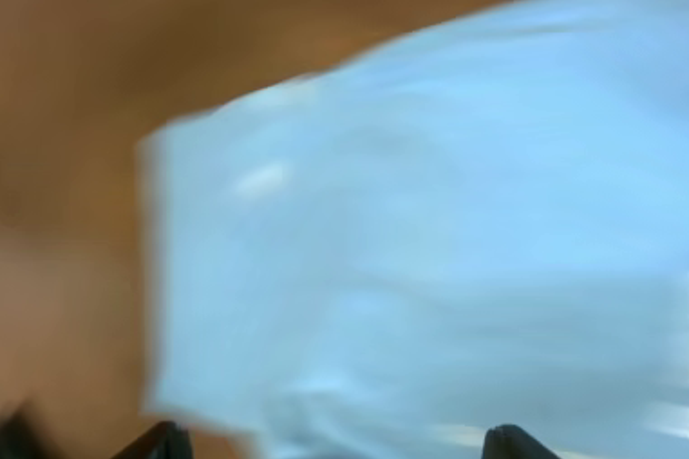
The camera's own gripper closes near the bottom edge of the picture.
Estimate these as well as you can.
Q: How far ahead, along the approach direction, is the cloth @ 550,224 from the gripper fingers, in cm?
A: 18.4cm
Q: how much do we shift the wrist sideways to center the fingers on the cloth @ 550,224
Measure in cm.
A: right 10.1cm
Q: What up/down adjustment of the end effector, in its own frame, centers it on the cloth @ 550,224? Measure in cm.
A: down 3.8cm
